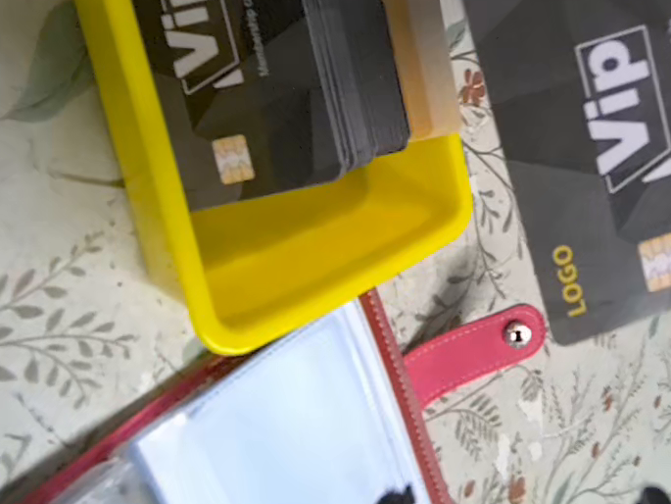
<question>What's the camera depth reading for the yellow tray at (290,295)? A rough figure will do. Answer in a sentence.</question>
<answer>From the viewpoint of this photo, the yellow tray at (290,295) is 18 centimeters away.</answer>
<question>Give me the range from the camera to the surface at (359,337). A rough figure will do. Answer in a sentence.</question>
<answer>The distance between the camera and the surface at (359,337) comes out to 23 centimeters.</answer>
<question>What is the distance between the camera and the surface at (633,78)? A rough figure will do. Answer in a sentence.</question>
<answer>The surface at (633,78) lies at roughly 11 centimeters from the camera.</answer>
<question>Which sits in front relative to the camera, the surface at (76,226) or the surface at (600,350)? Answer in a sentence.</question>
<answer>Between the surface at (76,226) and the surface at (600,350), the lens is nearest to the surface at (76,226).</answer>
